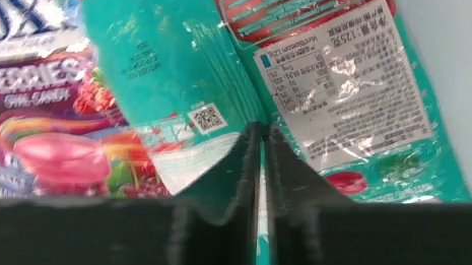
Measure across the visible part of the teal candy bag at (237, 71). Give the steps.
Real size: about 11.6 cm
Endpoints: (124, 113), (399, 13)
Size in the image = sqrt((399 - 124)^2 + (113 - 13)^2) = 293 px
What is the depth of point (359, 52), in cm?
13.7
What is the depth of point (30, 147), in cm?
20.4
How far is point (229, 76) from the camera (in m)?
0.15
